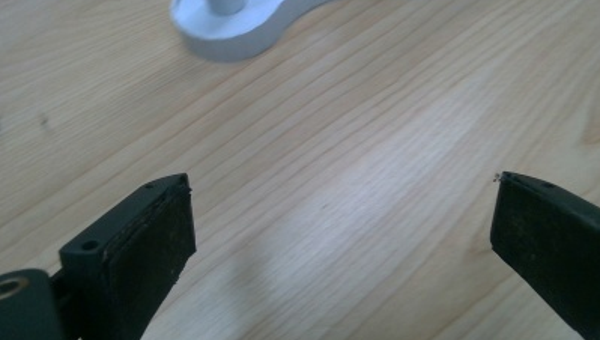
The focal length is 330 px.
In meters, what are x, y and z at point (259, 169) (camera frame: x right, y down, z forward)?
(-0.017, 0.000, 0.141)

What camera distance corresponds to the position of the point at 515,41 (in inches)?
6.19

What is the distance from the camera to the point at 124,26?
0.188 m

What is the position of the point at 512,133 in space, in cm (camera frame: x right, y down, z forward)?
(9.1, -1.6, 13.7)

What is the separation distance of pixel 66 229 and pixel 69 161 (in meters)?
0.033

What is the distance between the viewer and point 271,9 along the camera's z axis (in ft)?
0.534

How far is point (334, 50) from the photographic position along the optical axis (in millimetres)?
165

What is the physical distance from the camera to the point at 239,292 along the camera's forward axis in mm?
121

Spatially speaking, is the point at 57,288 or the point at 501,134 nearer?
the point at 57,288

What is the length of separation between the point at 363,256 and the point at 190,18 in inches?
5.60

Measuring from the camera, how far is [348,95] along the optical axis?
0.153 meters

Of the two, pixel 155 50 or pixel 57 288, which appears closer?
pixel 57 288

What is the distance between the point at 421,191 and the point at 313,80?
0.240 ft

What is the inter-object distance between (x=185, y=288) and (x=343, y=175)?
0.247 ft

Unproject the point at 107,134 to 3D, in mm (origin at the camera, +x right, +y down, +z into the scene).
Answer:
(-92, -17, 157)

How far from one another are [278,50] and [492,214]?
12.5 centimetres

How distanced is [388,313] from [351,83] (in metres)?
0.101

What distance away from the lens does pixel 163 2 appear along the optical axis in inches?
7.62

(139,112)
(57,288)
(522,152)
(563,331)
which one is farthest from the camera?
(139,112)

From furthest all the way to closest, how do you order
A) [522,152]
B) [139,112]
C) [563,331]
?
[139,112]
[522,152]
[563,331]

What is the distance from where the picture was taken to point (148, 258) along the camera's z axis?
0.072 m

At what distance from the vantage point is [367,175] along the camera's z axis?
13.5cm

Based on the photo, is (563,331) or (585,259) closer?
(585,259)
